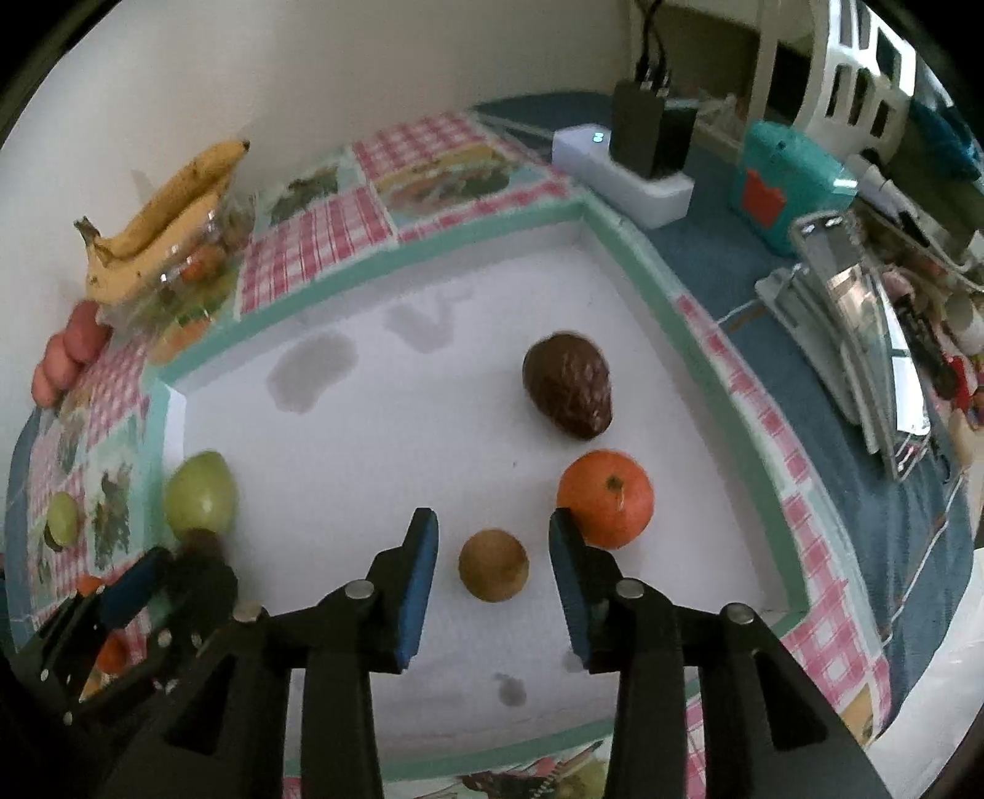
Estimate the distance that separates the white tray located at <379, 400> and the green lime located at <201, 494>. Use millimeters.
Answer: 104 mm
